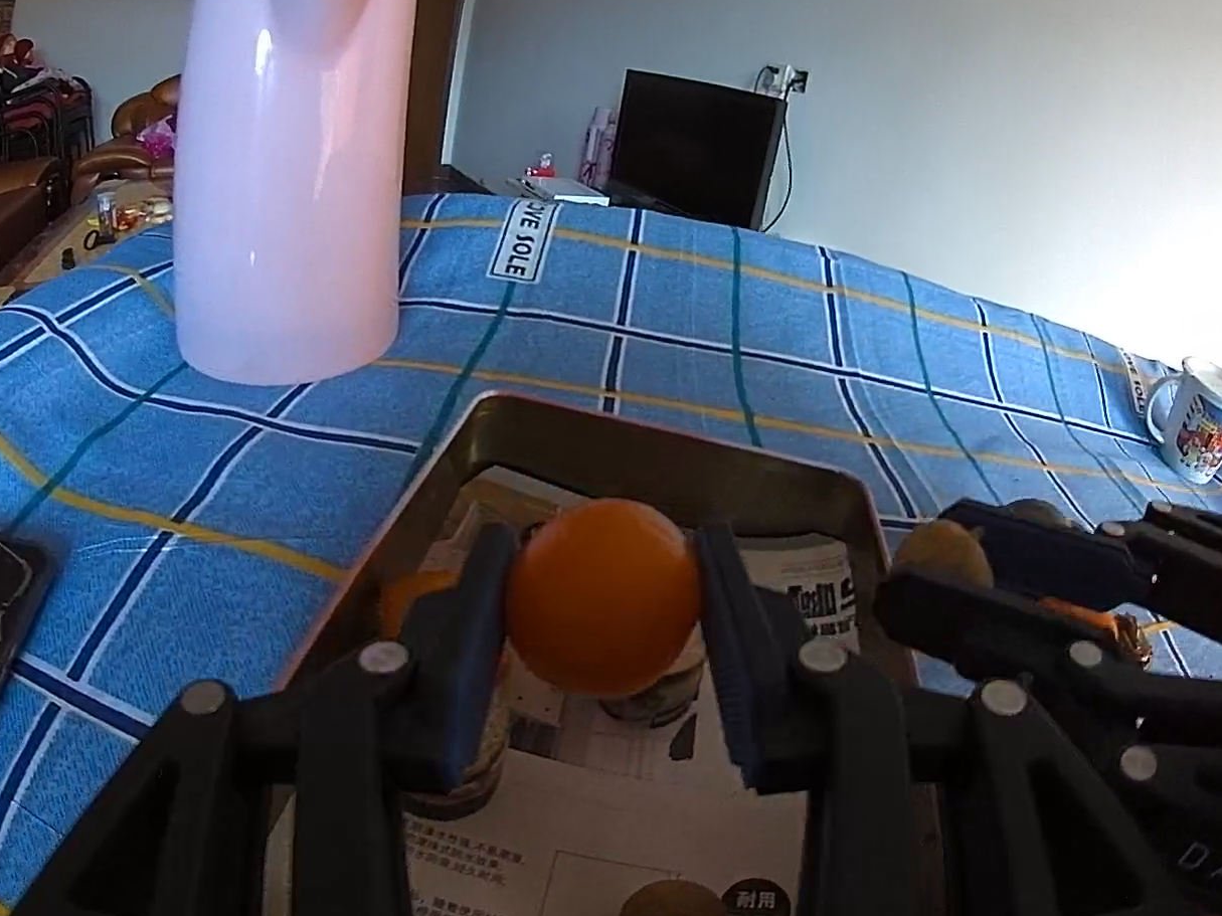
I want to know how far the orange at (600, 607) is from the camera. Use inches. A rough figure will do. 4 in
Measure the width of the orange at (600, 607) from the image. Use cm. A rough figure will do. 3 cm
